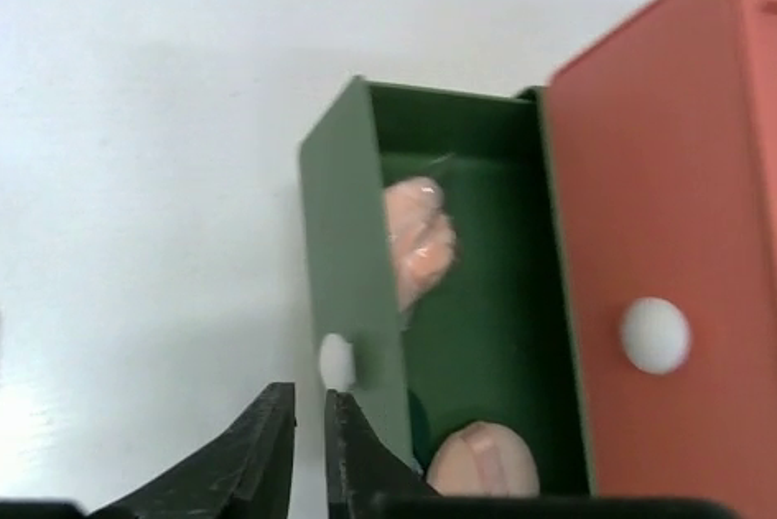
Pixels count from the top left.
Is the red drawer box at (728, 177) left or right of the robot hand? Right
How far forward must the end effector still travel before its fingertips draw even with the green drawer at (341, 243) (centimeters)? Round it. Around 9 cm
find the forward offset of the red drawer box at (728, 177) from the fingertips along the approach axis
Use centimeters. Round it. Around 6 cm
